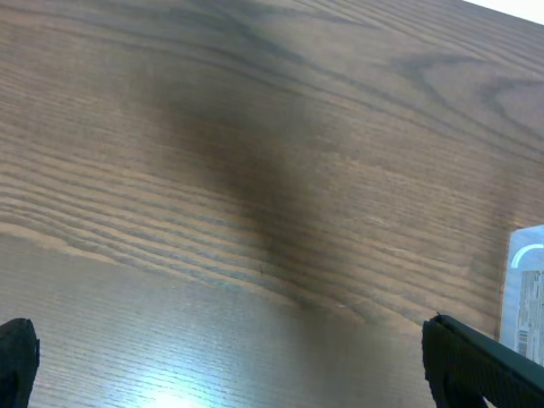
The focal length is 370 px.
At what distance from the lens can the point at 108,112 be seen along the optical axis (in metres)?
0.319

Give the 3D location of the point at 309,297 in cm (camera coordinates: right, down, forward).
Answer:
(3.2, 8.2, 32.4)

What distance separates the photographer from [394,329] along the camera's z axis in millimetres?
334

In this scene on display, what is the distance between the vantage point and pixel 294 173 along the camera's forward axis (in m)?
0.341

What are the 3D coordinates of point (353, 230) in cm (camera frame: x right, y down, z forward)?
(7.3, 2.4, 34.2)

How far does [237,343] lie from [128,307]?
95mm

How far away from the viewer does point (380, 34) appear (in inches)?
15.21

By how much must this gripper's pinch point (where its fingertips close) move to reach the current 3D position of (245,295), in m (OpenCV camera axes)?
(-0.015, 0.044, 0.219)

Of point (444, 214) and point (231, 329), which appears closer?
point (231, 329)

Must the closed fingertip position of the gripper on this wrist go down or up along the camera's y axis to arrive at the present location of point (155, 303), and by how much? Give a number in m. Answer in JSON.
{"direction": "down", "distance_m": 0.049}

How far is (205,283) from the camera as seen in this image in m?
0.309

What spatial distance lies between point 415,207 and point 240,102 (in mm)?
192

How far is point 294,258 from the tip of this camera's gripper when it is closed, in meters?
0.235

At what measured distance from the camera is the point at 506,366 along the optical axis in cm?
6.9

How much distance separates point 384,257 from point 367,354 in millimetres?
86

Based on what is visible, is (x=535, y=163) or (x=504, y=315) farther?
(x=535, y=163)

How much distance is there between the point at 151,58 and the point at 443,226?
0.318 m

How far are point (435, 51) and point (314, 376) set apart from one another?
1.126ft

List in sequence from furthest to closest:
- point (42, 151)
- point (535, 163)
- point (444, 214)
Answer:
point (535, 163), point (444, 214), point (42, 151)

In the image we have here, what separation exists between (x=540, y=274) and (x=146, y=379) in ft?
1.100

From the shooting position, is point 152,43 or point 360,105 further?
point 360,105

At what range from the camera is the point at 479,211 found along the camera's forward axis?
0.370 m

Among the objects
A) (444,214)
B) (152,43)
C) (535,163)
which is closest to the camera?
(152,43)

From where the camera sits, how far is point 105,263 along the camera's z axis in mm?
297

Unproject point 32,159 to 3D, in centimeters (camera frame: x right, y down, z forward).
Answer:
(-20.6, -3.8, 30.0)

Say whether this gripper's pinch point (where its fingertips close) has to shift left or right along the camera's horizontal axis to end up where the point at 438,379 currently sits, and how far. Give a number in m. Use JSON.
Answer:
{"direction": "right", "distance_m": 0.046}

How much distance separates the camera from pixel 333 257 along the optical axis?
33.4 cm
